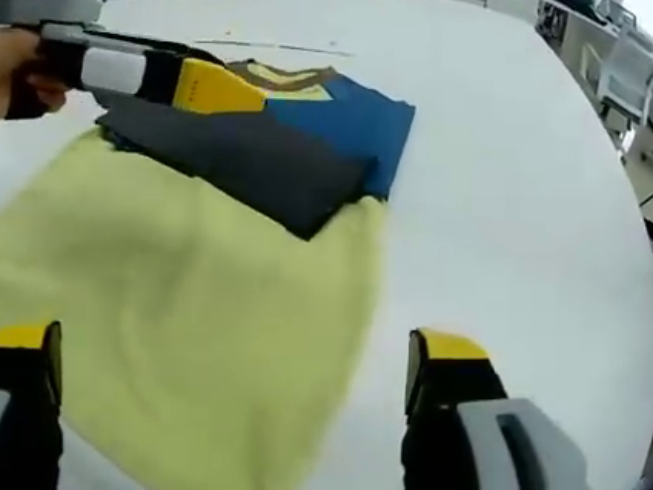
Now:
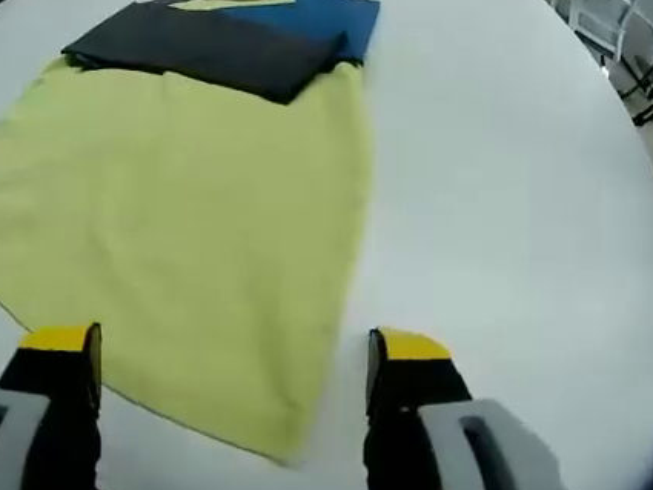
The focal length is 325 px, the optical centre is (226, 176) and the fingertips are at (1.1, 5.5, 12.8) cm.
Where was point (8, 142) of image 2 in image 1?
[37, 211]
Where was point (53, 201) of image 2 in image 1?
[79, 296]
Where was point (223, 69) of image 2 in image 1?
[251, 187]
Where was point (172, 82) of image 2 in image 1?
[200, 190]
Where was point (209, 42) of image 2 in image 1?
[241, 148]
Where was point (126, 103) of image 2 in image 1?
[154, 204]
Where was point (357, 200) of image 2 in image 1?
[354, 348]
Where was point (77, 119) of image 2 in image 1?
[106, 210]
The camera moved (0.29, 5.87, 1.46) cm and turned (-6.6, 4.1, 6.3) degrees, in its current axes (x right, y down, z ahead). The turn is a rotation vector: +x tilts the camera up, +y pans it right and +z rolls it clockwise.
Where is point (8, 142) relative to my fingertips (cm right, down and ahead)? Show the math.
Match in image 1: (37, 211)
Lens distortion: too large to triangulate
Depth ≈ 25.3 cm
Right of the camera ≈ -20.4 cm
Down from the camera ≈ -3.3 cm
Offset = (right, down, depth) − fingertips = (-20.4, -3.3, 25.3) − (1.1, 5.5, 12.8) = (-21.5, -8.8, 12.5) cm
Between the fingers? no
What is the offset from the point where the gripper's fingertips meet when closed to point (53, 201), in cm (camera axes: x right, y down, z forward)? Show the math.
Match in image 1: (79, 296)
Lens distortion: too large to triangulate
Depth ≈ 19.3 cm
Right of the camera ≈ -11.5 cm
Down from the camera ≈ 1.7 cm
Offset = (right, down, depth) − fingertips = (-11.5, 1.7, 19.3) − (1.1, 5.5, 12.8) = (-12.6, -3.8, 6.5) cm
Between the fingers? no
